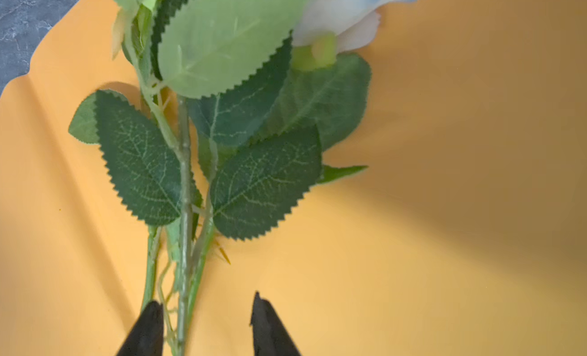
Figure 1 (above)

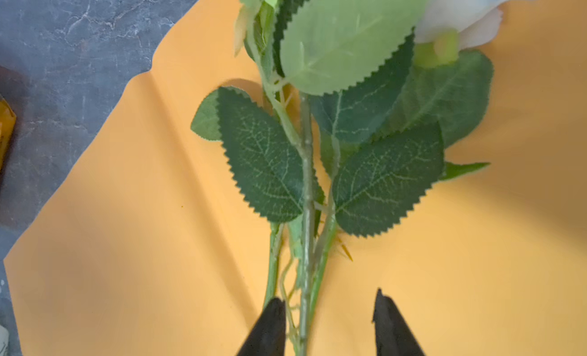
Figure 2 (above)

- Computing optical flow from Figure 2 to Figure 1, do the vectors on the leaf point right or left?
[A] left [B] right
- [A]
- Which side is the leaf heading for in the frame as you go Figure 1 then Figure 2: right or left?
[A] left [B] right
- [B]
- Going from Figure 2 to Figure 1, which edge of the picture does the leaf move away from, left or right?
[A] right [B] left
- [A]
